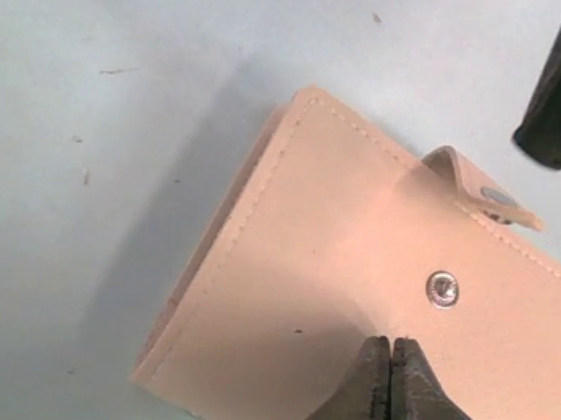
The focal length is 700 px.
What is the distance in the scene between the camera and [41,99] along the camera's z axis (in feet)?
0.52

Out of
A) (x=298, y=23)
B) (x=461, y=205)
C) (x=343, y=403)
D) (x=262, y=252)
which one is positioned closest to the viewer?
(x=343, y=403)

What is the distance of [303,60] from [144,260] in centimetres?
6.9

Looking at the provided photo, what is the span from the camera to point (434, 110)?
0.20 m

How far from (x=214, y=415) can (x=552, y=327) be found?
0.286 feet

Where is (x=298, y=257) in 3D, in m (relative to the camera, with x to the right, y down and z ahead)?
(0.004, 0.010, 0.146)

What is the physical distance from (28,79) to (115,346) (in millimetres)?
59

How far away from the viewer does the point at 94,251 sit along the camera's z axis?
6.09 inches

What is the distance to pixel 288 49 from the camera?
18.8cm

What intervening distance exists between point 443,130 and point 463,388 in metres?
0.08

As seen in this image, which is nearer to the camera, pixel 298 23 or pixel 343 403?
pixel 343 403

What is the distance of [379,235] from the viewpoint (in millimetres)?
154

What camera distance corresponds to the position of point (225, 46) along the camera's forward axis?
0.593 ft

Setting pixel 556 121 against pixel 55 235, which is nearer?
pixel 556 121

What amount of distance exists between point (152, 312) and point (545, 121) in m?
0.09

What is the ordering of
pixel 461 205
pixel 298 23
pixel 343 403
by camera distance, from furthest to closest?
pixel 298 23 > pixel 461 205 > pixel 343 403

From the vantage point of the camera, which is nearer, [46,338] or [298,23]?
[46,338]

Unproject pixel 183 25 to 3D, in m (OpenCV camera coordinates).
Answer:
(-0.022, -0.044, 0.178)

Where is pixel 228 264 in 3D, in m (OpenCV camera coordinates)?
(-0.010, 0.011, 0.141)

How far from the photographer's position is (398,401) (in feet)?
0.34

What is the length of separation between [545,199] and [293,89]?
9.0cm

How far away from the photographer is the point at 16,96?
0.516 ft

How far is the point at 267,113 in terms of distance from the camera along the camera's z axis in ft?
0.59
